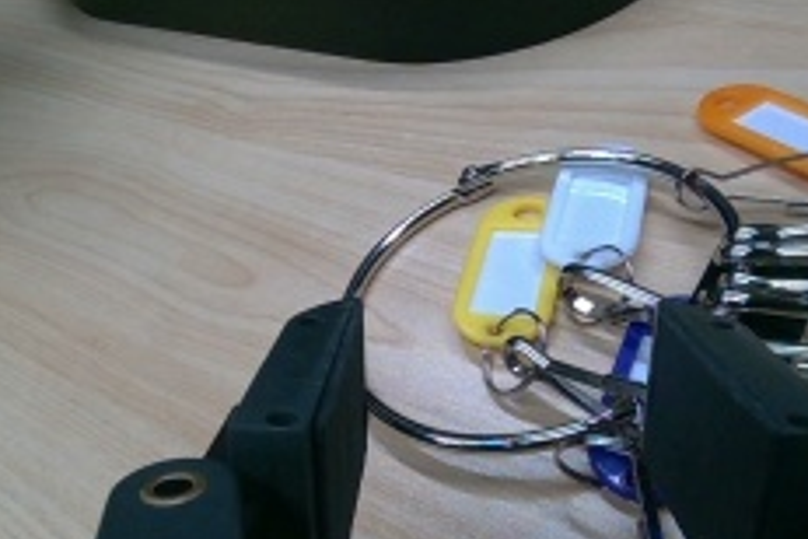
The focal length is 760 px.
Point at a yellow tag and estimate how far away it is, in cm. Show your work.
Pixel: (505, 281)
Endpoints: (463, 271), (554, 271)
Size in the image = 554 - 463 = 91 px
Physical size ~ 2.0 cm
Distance = focal length * physical size / size in the image = 760 * 2.0 / 91 = 16.7 cm
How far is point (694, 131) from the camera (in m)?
0.193
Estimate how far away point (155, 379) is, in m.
0.179
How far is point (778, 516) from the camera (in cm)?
7.2
